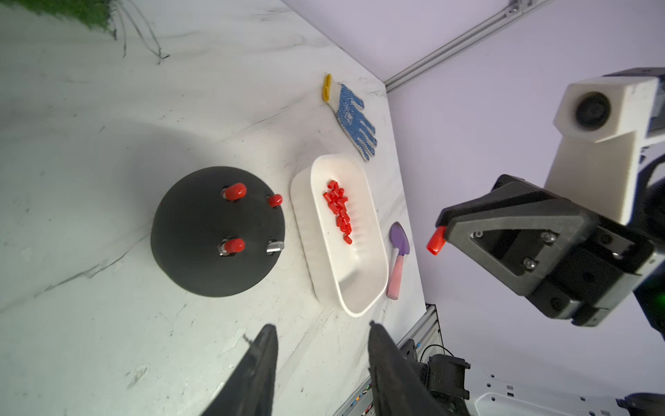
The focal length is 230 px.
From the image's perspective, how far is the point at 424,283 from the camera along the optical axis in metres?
0.798

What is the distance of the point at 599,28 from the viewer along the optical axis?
0.520 meters

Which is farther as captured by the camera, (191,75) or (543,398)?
(543,398)

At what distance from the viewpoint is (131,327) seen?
0.216 meters

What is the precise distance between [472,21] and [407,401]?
2.846ft

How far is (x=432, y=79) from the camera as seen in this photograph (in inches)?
29.80

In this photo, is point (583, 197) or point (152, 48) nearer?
point (583, 197)

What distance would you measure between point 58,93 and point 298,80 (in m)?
0.340

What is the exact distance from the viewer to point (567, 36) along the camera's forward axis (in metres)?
0.553

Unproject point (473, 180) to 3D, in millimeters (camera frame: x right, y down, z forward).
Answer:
(433, -68, 692)

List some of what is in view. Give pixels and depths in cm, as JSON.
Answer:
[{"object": "black dome", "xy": [194, 234], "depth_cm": 17.9}]

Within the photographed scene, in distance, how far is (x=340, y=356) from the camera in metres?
0.409

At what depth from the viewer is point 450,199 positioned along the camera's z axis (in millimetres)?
737

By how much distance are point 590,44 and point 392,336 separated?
0.771m

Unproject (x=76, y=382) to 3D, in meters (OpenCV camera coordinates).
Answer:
(-0.200, 0.133, 0.186)

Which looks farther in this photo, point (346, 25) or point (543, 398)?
point (346, 25)

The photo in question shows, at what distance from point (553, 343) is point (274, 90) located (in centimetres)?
86.6

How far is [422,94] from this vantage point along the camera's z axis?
77.7cm
